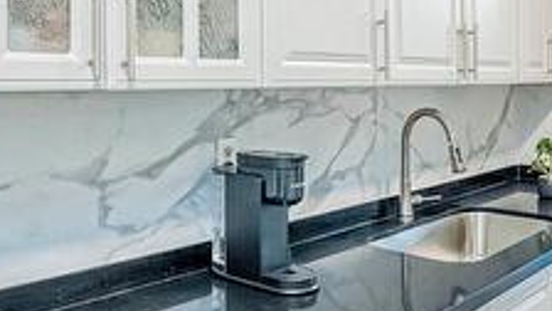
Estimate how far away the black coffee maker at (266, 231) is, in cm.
153.6
